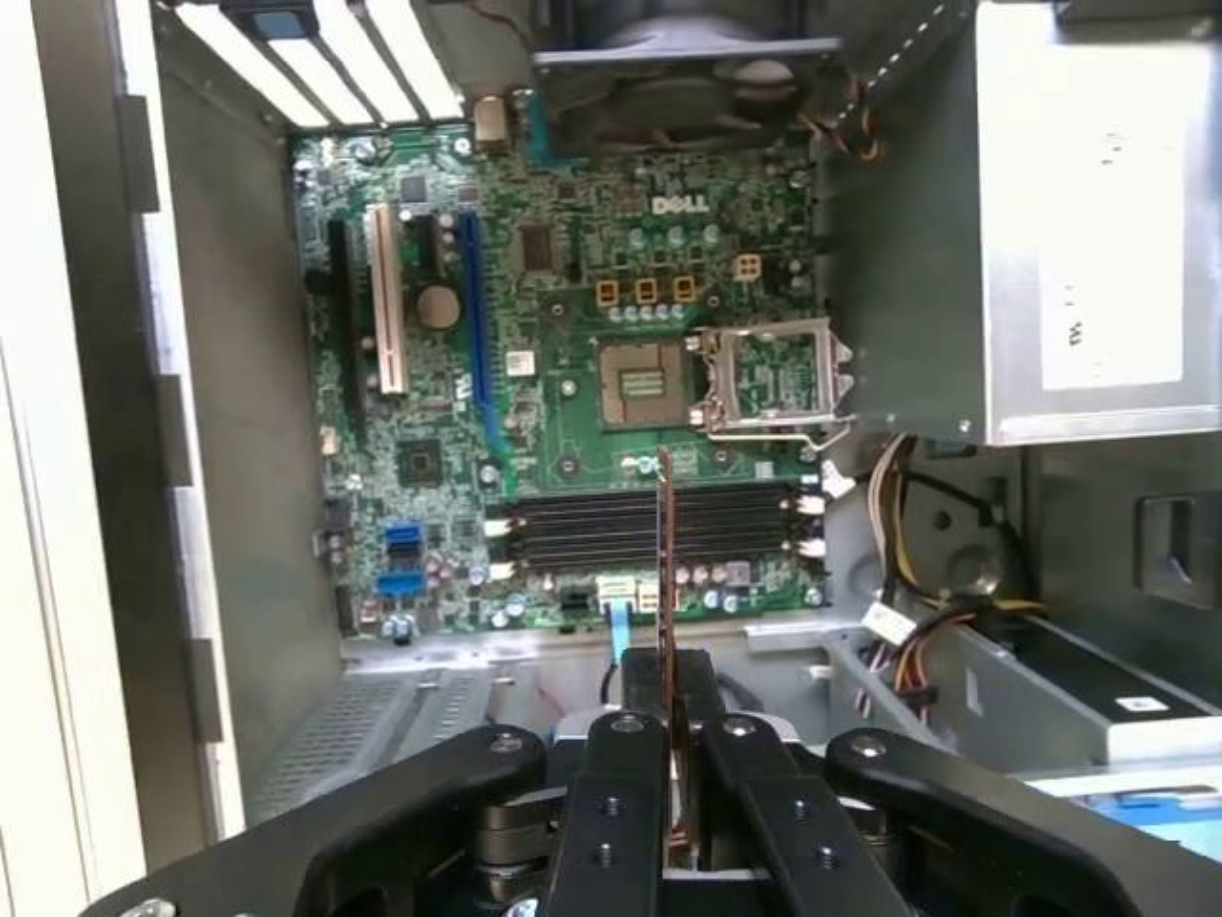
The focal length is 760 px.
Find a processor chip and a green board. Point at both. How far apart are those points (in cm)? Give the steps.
Processor chip: at (642, 381), depth ~ 36.5 cm
Green board: at (587, 390), depth ~ 36.6 cm
Difference across the image ~ 2.7 cm
Depth difference = 36.6 - 36.5 = 0.1 cm
Straight-line distance = sqrt(difference across the image**2 + depth difference**2) = sqrt(2.7**2 + 0.1**2) = 2.7 cm
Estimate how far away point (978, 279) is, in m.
0.228
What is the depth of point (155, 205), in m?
0.207
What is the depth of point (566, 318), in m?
0.363
